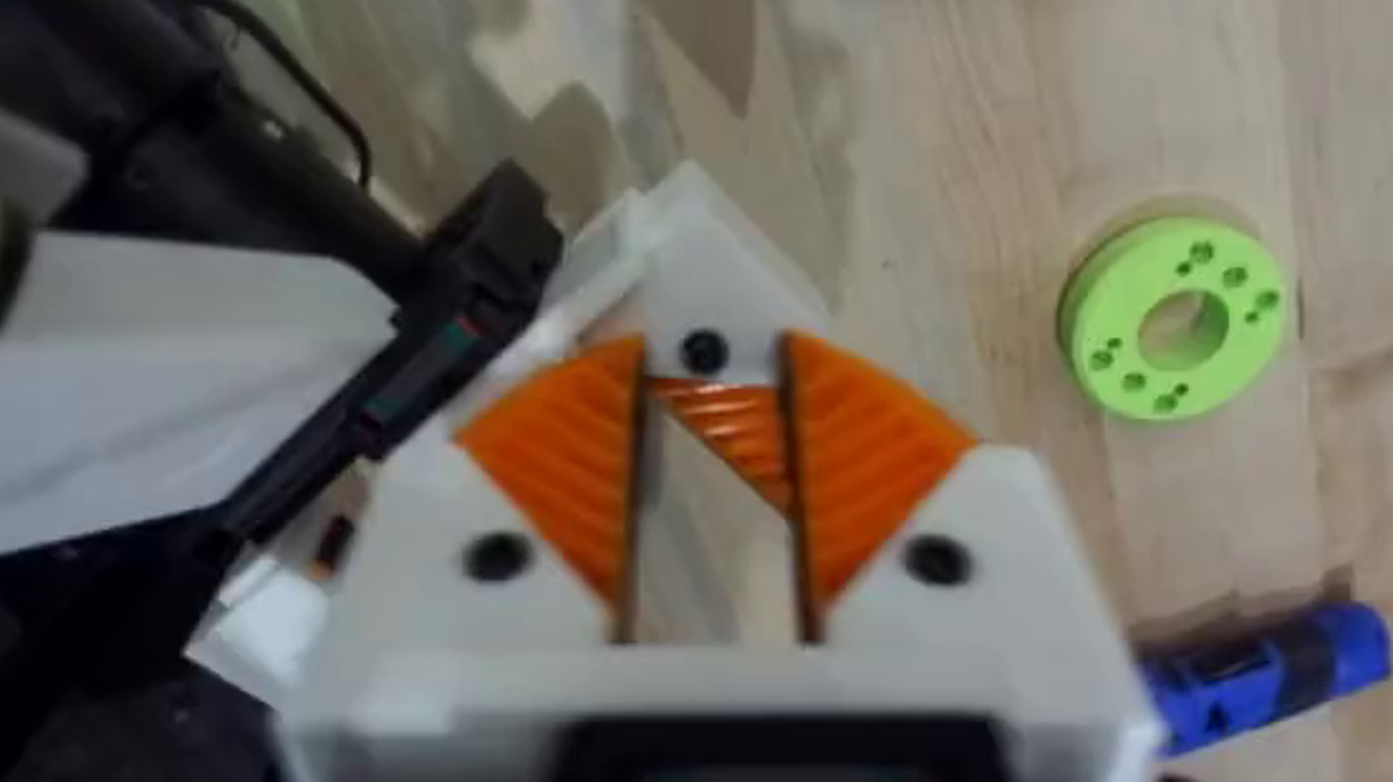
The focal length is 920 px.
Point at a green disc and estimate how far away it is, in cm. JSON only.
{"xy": [1174, 303], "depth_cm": 39.4}
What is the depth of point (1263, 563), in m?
0.455
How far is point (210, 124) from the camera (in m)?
0.182
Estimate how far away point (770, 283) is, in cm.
19.3
